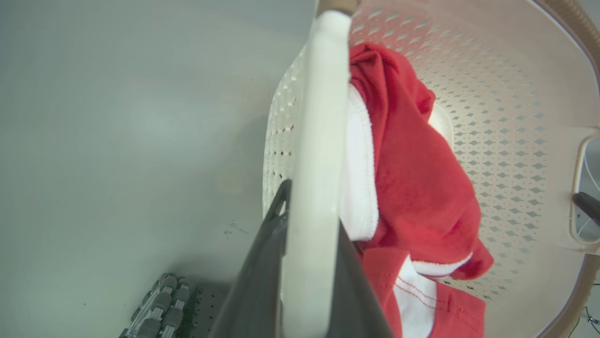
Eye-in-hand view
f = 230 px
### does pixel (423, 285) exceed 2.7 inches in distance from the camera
yes

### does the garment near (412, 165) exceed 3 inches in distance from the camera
yes

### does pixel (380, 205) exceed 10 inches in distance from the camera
no

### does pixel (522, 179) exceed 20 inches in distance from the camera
no

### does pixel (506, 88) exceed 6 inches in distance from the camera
yes

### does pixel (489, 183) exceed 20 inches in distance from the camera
no

